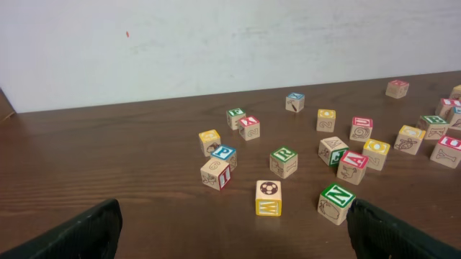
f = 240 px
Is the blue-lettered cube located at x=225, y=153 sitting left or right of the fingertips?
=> Left.
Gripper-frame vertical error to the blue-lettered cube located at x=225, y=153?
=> 11.2 centimetres down.
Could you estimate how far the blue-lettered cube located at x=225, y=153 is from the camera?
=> 34.7 centimetres.
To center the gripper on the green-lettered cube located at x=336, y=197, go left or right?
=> Right.
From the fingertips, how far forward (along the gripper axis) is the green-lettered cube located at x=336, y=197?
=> 13.2 centimetres.
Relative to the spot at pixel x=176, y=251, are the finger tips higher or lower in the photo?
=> Higher.
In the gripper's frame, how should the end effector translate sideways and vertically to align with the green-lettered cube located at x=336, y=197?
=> 11.8 centimetres to the right, then 11.2 centimetres down.
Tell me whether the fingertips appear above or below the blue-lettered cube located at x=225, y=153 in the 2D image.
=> Below.
